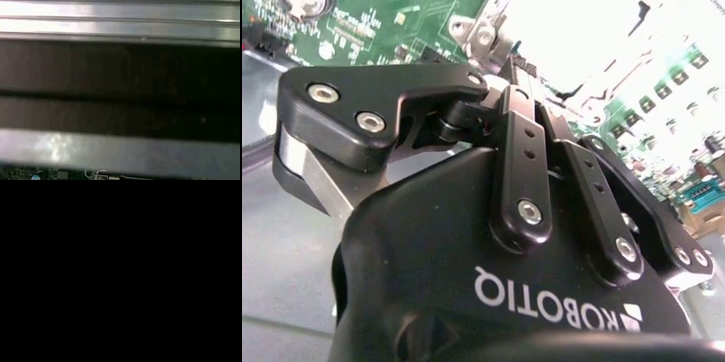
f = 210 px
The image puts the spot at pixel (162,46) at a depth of 0.203 meters.
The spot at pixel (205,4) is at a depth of 0.199 meters.
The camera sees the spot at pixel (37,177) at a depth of 0.178 meters.
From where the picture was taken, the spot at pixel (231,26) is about 0.196 meters away.
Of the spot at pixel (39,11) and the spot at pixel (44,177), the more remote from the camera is the spot at pixel (39,11).
